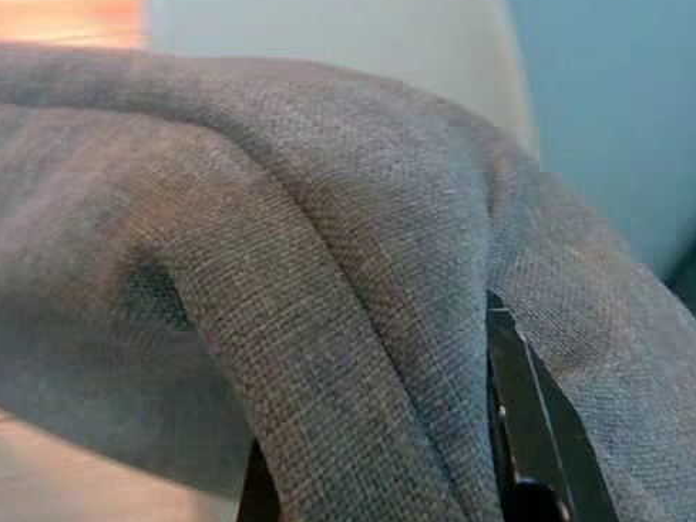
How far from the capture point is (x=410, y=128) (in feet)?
0.30

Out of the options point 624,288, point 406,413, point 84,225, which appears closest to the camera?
point 406,413

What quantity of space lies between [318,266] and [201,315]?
0.01 meters

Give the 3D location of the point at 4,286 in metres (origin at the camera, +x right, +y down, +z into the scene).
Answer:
(-0.056, 0.004, 0.097)

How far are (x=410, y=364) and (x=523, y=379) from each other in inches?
0.71

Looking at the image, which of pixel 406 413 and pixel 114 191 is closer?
pixel 406 413

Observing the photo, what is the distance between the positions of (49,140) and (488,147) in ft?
0.28

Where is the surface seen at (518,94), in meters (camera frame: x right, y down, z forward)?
(0.121, -0.118, 0.405)

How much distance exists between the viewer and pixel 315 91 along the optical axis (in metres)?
0.09

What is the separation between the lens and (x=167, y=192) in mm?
81

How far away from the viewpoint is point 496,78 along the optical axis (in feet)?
1.30

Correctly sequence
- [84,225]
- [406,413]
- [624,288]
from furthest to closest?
[624,288] → [84,225] → [406,413]

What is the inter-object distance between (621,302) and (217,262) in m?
0.08

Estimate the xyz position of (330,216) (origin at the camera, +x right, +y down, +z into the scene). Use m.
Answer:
(-0.002, -0.006, 0.075)

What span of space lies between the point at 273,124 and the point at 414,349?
4.0 centimetres

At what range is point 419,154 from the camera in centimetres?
8.5

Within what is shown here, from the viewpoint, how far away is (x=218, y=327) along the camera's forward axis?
6.8 cm

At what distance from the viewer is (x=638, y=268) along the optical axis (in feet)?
0.41

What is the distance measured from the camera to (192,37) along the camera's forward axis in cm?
31.5

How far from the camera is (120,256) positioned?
0.260 feet

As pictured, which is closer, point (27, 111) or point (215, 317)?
point (215, 317)

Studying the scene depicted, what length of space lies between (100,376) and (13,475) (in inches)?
36.22

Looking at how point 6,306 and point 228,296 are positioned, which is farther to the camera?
point 6,306
